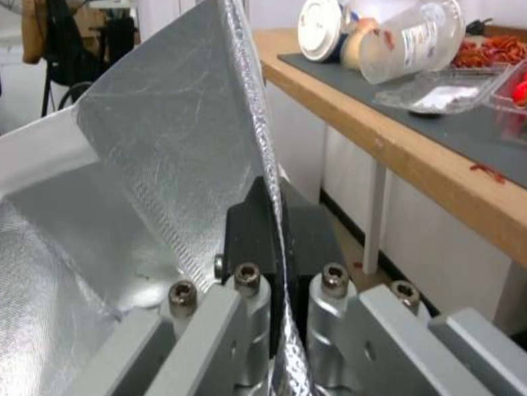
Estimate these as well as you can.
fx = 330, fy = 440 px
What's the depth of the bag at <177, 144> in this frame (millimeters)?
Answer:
The bag at <177, 144> sits about 203 millimeters away.
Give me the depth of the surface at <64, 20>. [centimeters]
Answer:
Roughly 163.9 centimeters from the viewpoint.
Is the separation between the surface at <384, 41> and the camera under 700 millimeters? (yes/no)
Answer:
yes
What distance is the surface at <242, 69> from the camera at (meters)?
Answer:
It's roughly 0.151 meters from the lens.
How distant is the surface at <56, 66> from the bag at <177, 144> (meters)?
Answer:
Somewhere around 2.142 meters.
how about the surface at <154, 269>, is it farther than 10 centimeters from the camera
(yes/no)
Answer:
yes
